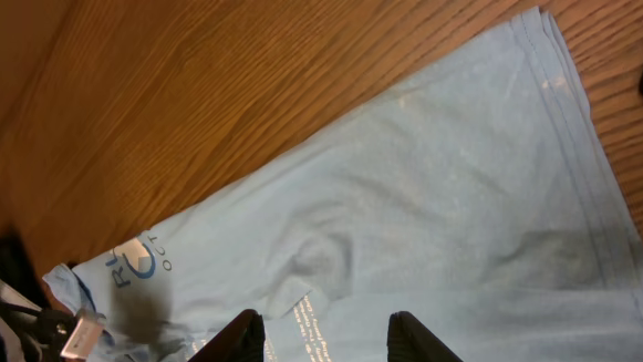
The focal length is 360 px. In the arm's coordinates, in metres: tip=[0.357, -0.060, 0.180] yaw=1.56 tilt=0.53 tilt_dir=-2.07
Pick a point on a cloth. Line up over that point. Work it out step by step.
Cloth: at (439, 214)
Spot straight below the gripper: (445, 204)
Error right in the picture ≈ -0.003 m
Error up in the picture ≈ -0.008 m
Picture right, in the arm's axes = (cos(yaw), sin(yaw)) = (cos(1.56), sin(1.56)) = (0.011, 1.000)
Picture up, in the arm's axes = (-sin(yaw), cos(yaw)) = (-1.000, 0.011)
Move = error right × picture right + error up × picture up = -0.003 × (0.011, 1.000) + (-0.008) × (-1.000, 0.011) = (0.008, -0.003) m
Target = tip + move = (0.357, -0.060) + (0.008, -0.003) = (0.365, -0.063) m
Length of the move = √(0.008² + (-0.003)²) = 0.009 m
Lined up before moving (within 0.02 m)? 0.009 < 0.02, so yes
